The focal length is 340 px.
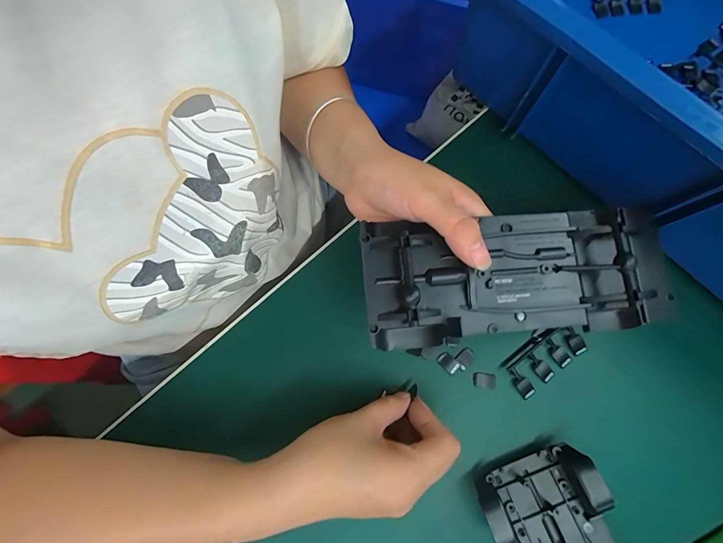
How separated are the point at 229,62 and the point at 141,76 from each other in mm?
43

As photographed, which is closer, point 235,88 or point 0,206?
point 0,206

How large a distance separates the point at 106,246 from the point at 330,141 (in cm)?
15.1

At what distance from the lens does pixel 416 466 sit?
0.19 m

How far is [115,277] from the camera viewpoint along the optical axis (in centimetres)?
18.1

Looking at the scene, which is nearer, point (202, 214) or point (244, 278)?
point (202, 214)

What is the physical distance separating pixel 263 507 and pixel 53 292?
0.498ft

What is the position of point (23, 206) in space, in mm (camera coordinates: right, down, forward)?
(-147, -28, 150)

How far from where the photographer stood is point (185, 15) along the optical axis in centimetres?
15.8

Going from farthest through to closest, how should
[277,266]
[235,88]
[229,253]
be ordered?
1. [277,266]
2. [229,253]
3. [235,88]

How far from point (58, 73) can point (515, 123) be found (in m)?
0.30

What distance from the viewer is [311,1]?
0.24 metres

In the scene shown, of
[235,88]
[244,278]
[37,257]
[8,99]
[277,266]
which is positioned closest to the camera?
[8,99]

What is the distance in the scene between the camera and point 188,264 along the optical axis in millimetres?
202

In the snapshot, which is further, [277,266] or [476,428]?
[277,266]

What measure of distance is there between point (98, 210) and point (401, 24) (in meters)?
0.97

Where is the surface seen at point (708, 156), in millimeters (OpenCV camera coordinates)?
(193, -63, 189)

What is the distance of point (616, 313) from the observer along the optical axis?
218mm

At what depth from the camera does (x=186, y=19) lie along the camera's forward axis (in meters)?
0.16

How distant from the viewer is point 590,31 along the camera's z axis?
0.644ft

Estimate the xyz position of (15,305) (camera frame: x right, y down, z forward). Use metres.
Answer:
(-0.159, 0.016, 0.157)

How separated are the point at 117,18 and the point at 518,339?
1.002 ft

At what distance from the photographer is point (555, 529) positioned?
22.8cm
